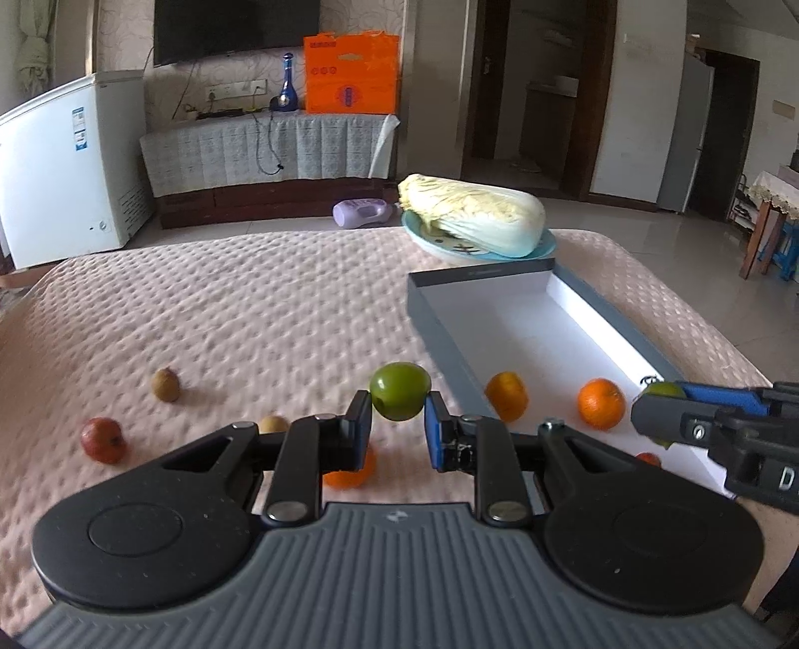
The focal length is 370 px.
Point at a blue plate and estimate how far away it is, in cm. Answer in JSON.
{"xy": [545, 247], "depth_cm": 44.9}
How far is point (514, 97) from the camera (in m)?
2.948
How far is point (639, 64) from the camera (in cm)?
175.7
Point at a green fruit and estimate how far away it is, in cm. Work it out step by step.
Pixel: (400, 397)
Opposite edges: (385, 418), (410, 362)
Span in pixels = sqrt((410 - 385)**2 + (418 - 362)**2) = 61 px
Physical span ~ 2.6 cm
Depth = focal length * physical span / span in pixels = 370 * 2.6 / 61 = 15.8 cm
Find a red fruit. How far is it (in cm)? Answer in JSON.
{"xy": [103, 441], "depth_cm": 18.1}
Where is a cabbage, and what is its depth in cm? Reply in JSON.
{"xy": [472, 213], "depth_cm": 43.9}
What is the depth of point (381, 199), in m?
1.710
